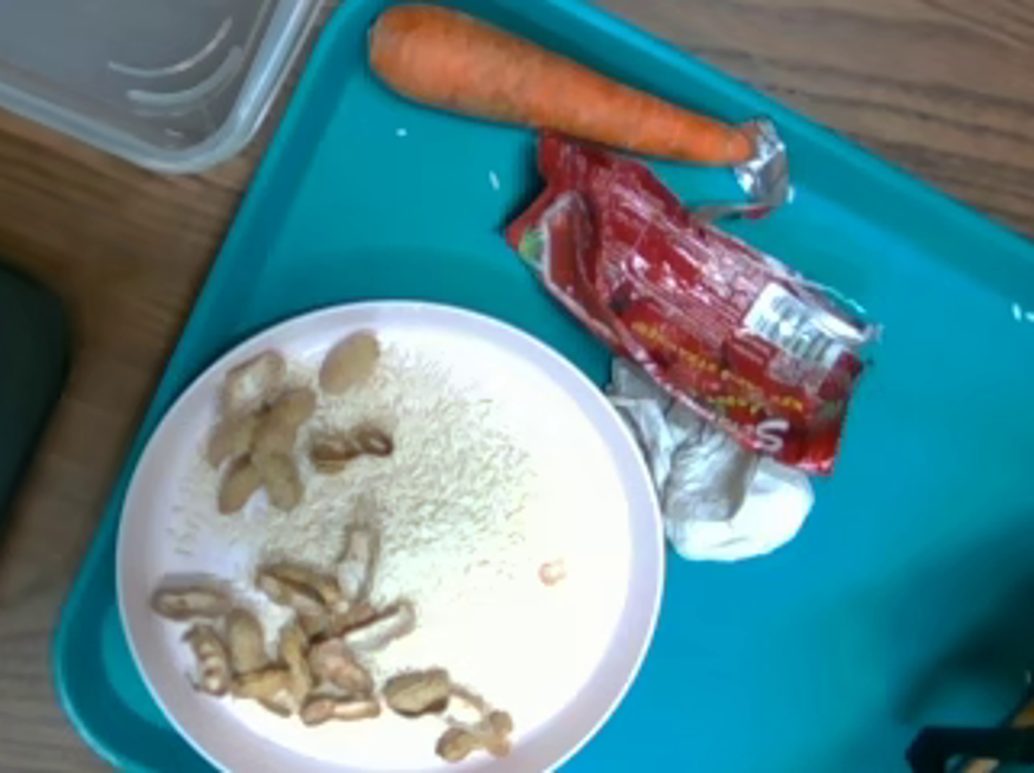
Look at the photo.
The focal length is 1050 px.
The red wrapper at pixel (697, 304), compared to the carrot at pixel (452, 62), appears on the right side in the image.
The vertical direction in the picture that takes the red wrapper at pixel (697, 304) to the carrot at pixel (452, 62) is up.
